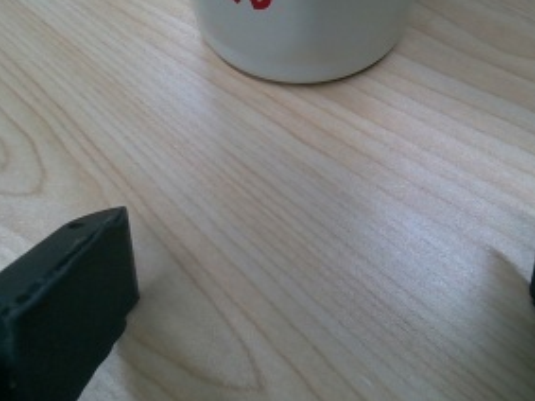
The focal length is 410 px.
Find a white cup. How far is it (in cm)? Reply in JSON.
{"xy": [303, 21], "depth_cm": 9.8}
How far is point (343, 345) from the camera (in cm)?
8.8
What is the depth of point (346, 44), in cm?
10.7
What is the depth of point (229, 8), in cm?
9.9
